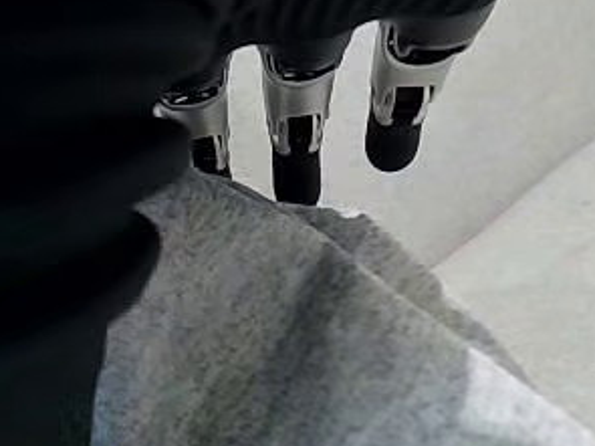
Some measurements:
What's the camera's distance to the point at column 305, row 15?
1. 7.1 in
2. 3.7 in

2

The point at column 285, row 3 and the point at column 214, row 188: which one is nearer to the camera?
1. the point at column 214, row 188
2. the point at column 285, row 3

2

I want to know how far the point at column 297, row 220 is from the camera.
1. 5.2 in
2. 11.1 in

1

Work out how far the point at column 204, row 130 is from the camera's viewpoint.
1. 3.0 in
2. 5.6 in

2

Let me check the distance from the point at column 452, row 3 to the point at column 138, row 295.
1. 2.8 in
2. 4.4 in
3. 1.8 in

1

At what distance from the camera does the point at column 452, row 3 appear?
1. 8.4 in
2. 16.7 in
3. 4.2 in

3

